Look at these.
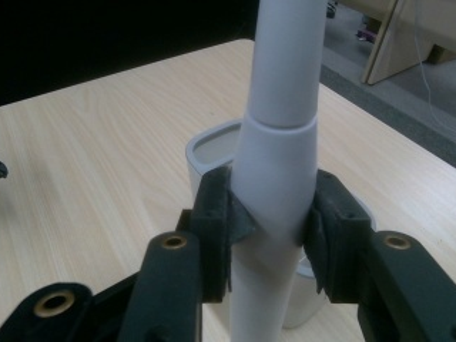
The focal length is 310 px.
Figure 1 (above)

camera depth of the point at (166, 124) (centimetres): 44
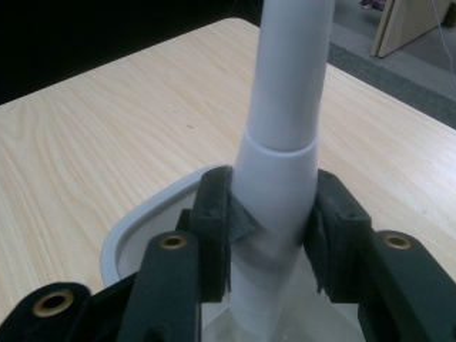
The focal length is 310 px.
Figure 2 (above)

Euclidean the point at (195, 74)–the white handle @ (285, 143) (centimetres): 34
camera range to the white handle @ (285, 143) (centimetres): 8
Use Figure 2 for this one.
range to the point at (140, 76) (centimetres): 40
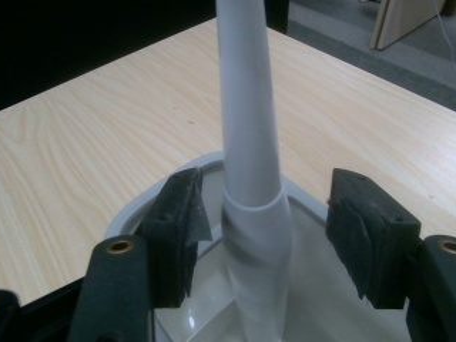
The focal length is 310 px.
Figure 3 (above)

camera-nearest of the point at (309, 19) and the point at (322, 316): point at (322, 316)
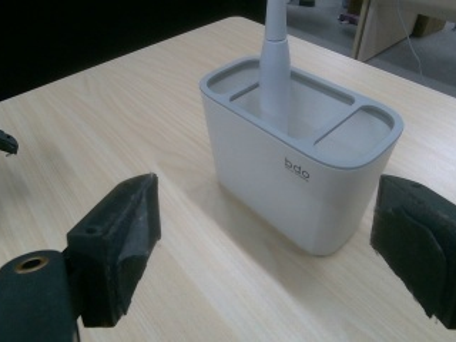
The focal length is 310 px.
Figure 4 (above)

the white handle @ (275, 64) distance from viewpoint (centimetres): 22
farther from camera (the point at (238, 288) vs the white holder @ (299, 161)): point at (238, 288)
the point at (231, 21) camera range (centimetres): 61
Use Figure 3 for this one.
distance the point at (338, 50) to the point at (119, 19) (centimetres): 141
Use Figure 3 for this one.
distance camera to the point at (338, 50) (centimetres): 165
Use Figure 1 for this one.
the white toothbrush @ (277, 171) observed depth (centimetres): 8
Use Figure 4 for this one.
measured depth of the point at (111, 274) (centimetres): 7
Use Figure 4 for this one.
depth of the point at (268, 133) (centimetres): 20
